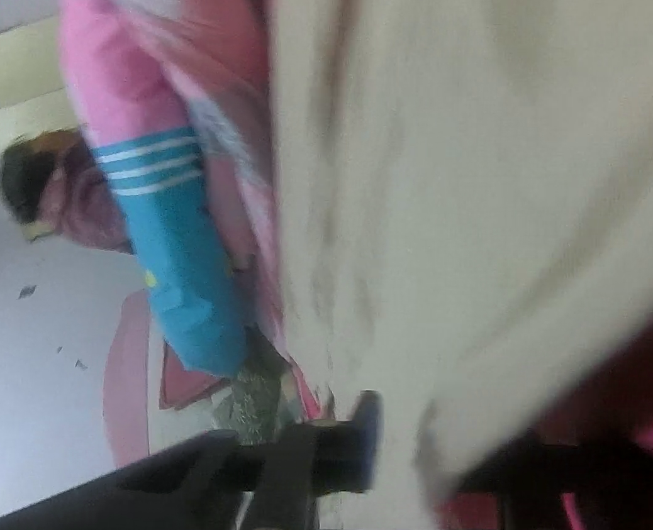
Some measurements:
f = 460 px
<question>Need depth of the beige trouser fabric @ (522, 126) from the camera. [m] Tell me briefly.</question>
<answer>Maybe 0.110 m.</answer>
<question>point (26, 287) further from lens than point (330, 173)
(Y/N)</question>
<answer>Y.</answer>
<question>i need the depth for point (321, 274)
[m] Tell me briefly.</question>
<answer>Somewhere near 0.352 m.</answer>
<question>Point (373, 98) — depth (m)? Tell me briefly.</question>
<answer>Roughly 0.216 m.</answer>
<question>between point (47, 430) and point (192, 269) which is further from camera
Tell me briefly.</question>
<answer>Point (47, 430) is farther.</answer>
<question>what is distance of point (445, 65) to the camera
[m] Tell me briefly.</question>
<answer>0.145 m from the camera.</answer>
